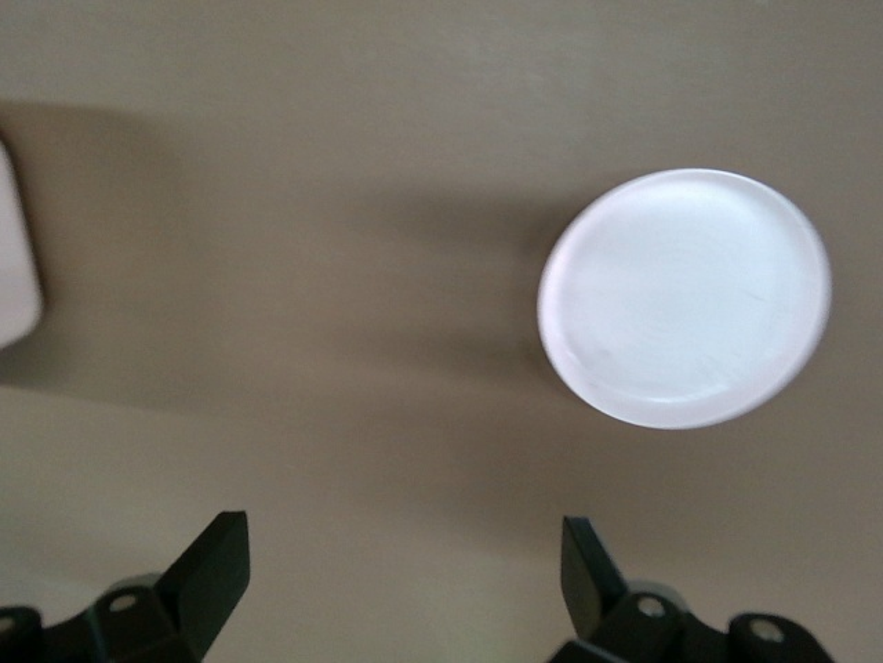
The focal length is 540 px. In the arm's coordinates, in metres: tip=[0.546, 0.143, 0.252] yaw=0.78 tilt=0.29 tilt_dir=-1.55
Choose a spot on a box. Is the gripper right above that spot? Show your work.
Box: pixel (14, 263)
Where the gripper would land: (495, 304)
Gap right in the image ≈ -0.383 m
Gap up in the image ≈ 0.031 m
Image right, in the arm's axes = (cos(yaw), sin(yaw)) = (cos(0.78), sin(0.78)) = (0.711, 0.703)
Image up, in the arm's axes = (-sin(yaw), cos(yaw)) = (-0.703, 0.711)
Move = gap right * image right + gap up * image up = -0.383 * (0.711, 0.703) + 0.031 * (-0.703, 0.711) = (-0.294, -0.247) m
New position = tip + move = (0.546, 0.143) + (-0.294, -0.247) = (0.252, -0.104) m
Distance to move = sqrt((-0.294)^2 + (-0.247)^2) = 0.384 m
Lined up (within 0.02 m)? 0.384 >= 0.02, so no
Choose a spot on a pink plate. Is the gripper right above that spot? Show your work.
Pink plate: pixel (686, 297)
Where the gripper would land: (495, 304)
Gap right in the image ≈ 0.136 m
Gap up in the image ≈ 0.010 m
Image right, in the arm's axes = (cos(yaw), sin(yaw)) = (cos(0.78), sin(0.78)) = (0.711, 0.703)
Image up, in the arm's axes = (-sin(yaw), cos(yaw)) = (-0.703, 0.711)
Move = gap right * image right + gap up * image up = 0.136 * (0.711, 0.703) + 0.010 * (-0.703, 0.711) = (0.090, 0.103) m
New position = tip + move = (0.546, 0.143) + (0.090, 0.103) = (0.636, 0.246) m
Distance to move = sqrt(0.090^2 + 0.103^2) = 0.137 m
Lined up (within 0.02 m)? 0.137 >= 0.02, so no
